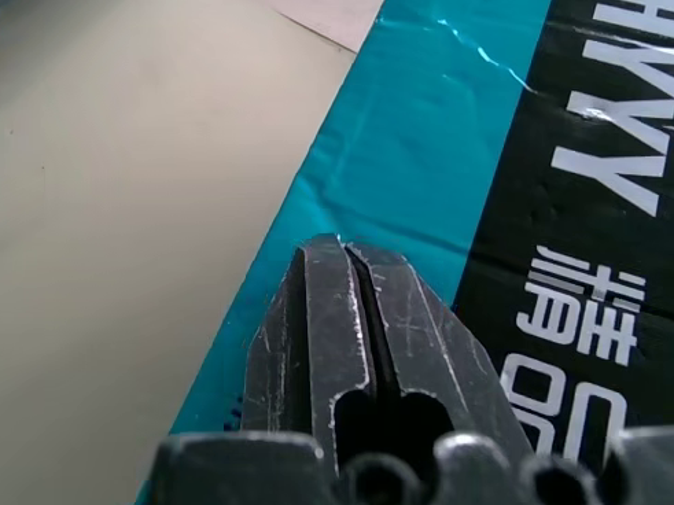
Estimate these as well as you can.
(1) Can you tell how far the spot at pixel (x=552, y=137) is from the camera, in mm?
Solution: 127 millimeters
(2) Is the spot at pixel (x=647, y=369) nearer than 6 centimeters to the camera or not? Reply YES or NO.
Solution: NO
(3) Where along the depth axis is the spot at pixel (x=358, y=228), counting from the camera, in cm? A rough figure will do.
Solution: 12 centimeters
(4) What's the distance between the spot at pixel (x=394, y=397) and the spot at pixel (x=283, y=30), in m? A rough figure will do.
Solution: 0.26 meters
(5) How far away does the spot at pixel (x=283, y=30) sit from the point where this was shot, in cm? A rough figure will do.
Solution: 29 centimeters
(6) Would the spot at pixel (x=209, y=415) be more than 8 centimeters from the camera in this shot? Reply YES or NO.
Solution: YES
